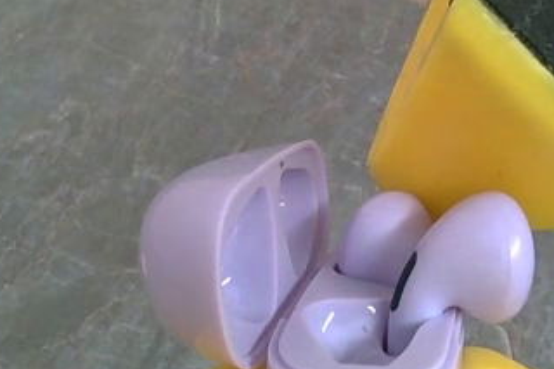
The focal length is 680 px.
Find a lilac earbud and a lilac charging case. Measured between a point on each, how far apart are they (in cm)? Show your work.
Lilac earbud: pixel (471, 264), depth ≈ 7.7 cm
Lilac charging case: pixel (244, 284), depth ≈ 7.6 cm
Gap in the image plane ≈ 2.5 cm
Depth gap = 7.7 − 7.6 = 0.1 cm
Distance = √(gap in the image plane² + depth gap²) = √(2.5² + 0.1²) = 2.5 cm
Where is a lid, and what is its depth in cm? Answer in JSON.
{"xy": [232, 241], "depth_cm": 7.4}
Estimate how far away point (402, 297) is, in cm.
7.8
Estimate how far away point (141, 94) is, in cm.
50.7
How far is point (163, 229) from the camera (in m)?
0.07
